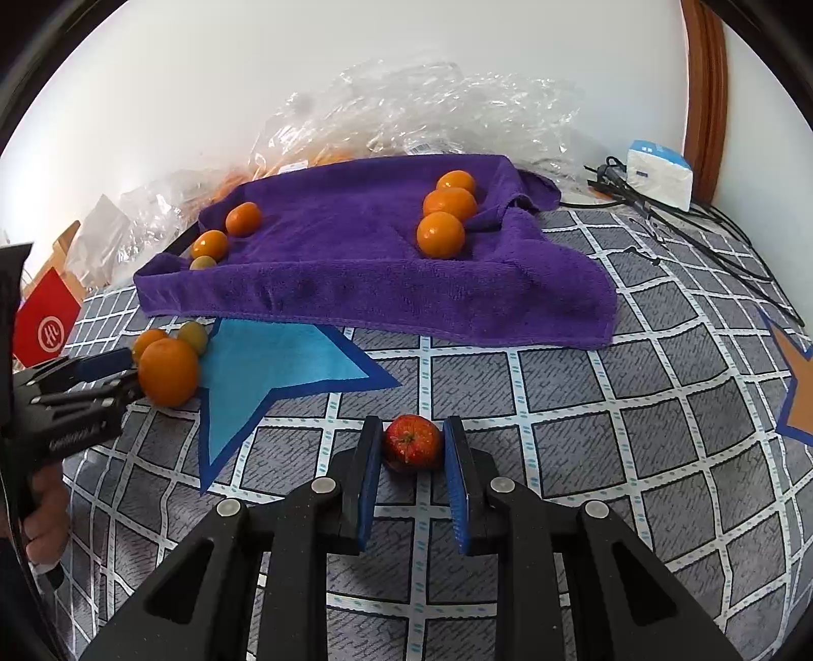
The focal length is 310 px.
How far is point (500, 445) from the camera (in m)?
0.117
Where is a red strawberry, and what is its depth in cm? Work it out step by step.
Position in the image: (411, 441)
Edge pixels: (412, 414), (412, 472)
Size in the image = 472 - 414 = 58 px
True size ≈ 2.1 cm
Depth = focal length * true size / size in the image = 310 * 2.1 / 58 = 11.2 cm
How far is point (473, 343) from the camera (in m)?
0.153
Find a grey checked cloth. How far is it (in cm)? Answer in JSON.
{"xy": [584, 407], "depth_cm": 12.0}
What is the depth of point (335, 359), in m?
0.159
